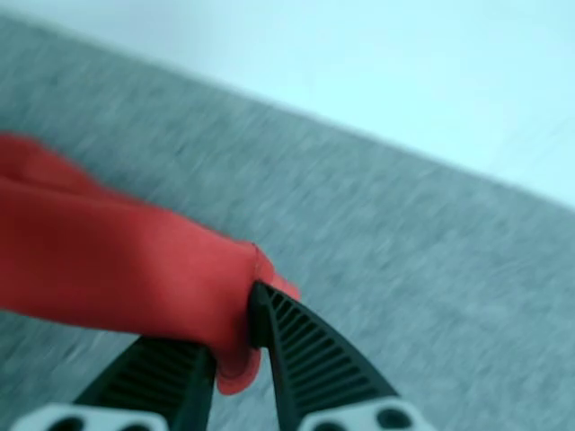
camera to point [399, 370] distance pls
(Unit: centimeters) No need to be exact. 31
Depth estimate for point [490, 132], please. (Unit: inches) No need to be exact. 15
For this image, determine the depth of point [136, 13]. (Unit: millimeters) 357
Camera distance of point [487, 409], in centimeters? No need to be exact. 32
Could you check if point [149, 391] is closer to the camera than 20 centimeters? Yes.
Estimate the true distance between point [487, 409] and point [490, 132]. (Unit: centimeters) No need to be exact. 25
